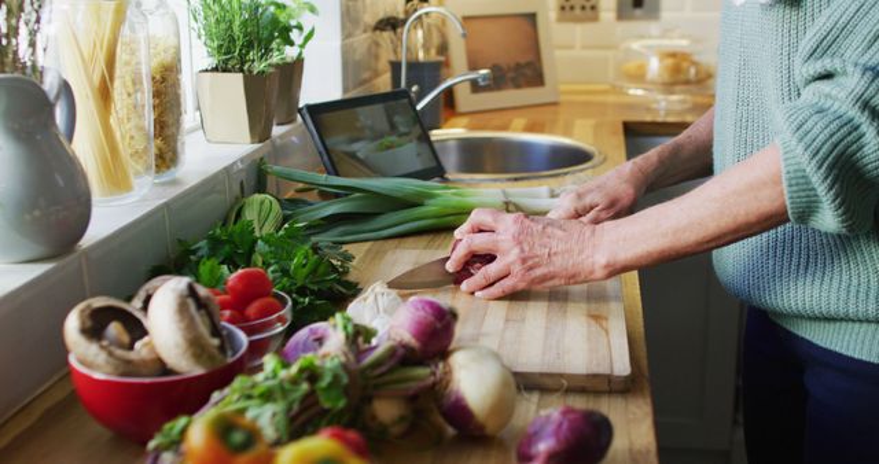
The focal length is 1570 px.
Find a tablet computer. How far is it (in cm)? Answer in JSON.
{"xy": [372, 136], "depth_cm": 233.1}
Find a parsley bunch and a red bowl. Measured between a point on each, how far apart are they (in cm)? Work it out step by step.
Parsley bunch: at (278, 261), depth ≈ 177.9 cm
Red bowl: at (153, 393), depth ≈ 143.4 cm
Difference across the image ≈ 13.9 cm
Depth difference = 177.9 - 143.4 = 34.5 cm
Straight-line distance = sqrt(difference across the image^2 + depth difference^2) = sqrt(13.9^2 + 34.5^2) = 37.2 cm
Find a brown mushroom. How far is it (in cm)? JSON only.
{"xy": [111, 338], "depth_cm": 145.7}
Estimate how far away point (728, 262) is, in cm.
193.6
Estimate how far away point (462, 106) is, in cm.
316.1
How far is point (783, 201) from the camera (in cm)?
166.0
